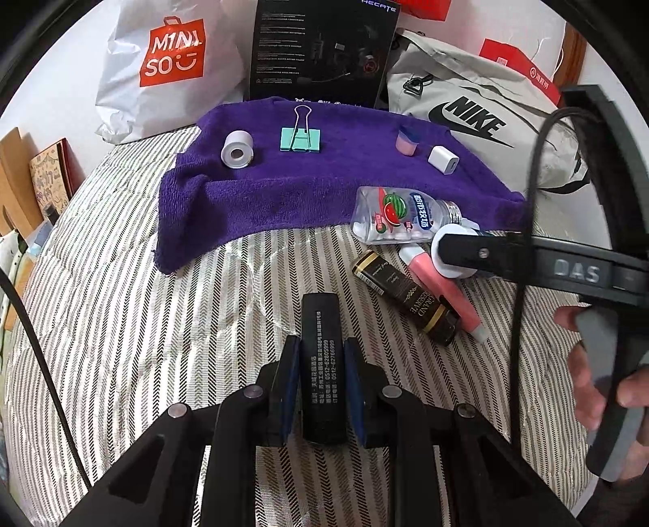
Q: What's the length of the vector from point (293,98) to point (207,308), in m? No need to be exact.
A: 0.35
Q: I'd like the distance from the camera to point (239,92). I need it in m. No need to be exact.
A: 0.29
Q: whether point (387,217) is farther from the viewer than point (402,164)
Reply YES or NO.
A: NO
